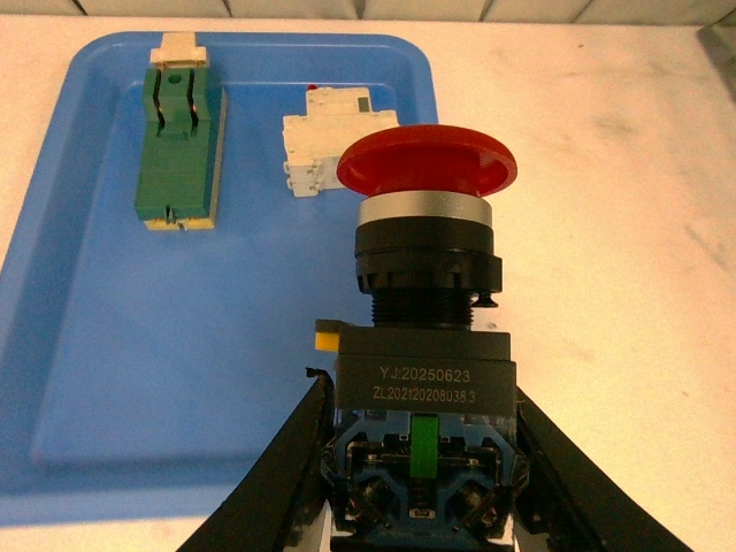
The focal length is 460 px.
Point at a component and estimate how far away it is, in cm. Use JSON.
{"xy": [335, 143], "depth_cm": 29.6}
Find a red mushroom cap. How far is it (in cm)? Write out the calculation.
Pixel: (428, 161)
Endpoints: (339, 161), (515, 161)
Span in the image = 515 - 339 = 176 px
True span ≈ 3.3 cm
Depth = focal length * true span / span in the image = 460 * 3.3 / 176 = 8.6 cm
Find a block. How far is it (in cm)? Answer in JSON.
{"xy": [178, 151], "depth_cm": 29.5}
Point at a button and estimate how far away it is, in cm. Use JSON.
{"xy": [426, 289], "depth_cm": 8.2}
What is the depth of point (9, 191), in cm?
31.4
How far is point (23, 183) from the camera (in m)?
0.317
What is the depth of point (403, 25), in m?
0.404
